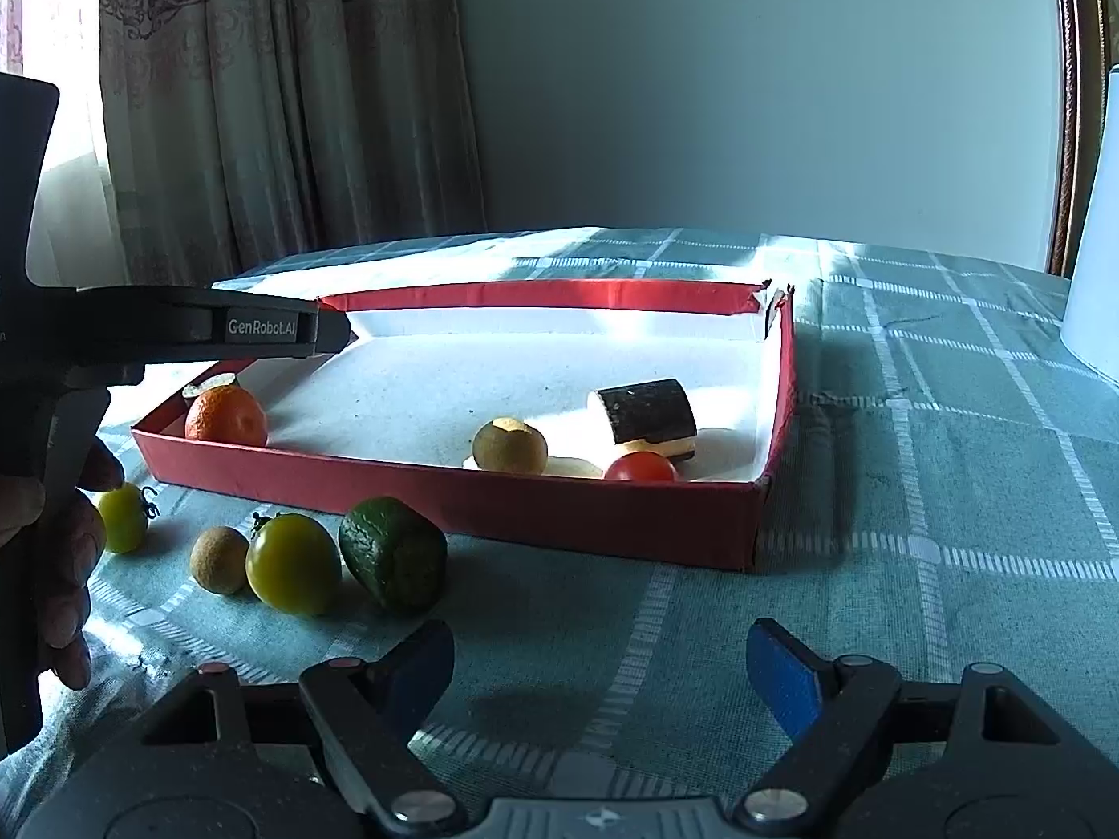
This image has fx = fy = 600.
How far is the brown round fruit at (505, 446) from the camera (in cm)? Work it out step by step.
Physical span ≈ 2.9 cm
Edge pixels: (472, 446), (547, 446)
Span in pixels = 547 - 472 = 75 px
Depth = focal length × physical span / span in pixels = 600 × 2.9 / 75 = 23.2 cm
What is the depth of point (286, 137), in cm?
85.6
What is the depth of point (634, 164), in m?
1.101
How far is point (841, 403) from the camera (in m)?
0.272
